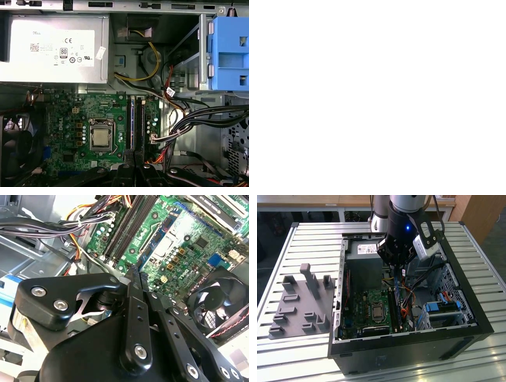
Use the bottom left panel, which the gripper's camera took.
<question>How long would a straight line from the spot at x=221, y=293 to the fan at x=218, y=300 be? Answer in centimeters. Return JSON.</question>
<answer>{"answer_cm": 1.2}</answer>
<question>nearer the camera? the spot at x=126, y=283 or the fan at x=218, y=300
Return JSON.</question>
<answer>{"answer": "spot at x=126, y=283"}</answer>
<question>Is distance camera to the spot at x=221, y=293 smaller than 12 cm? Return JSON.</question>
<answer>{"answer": false}</answer>
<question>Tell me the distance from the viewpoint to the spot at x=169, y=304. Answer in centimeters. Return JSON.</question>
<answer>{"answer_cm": 35.6}</answer>
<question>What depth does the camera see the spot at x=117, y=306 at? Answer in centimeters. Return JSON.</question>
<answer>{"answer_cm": 11.2}</answer>
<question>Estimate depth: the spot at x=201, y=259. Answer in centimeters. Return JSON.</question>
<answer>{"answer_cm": 30.9}</answer>
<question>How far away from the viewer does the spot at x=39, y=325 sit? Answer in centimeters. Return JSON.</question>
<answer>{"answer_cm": 7.0}</answer>
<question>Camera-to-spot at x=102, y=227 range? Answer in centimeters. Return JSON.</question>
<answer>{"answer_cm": 27.4}</answer>
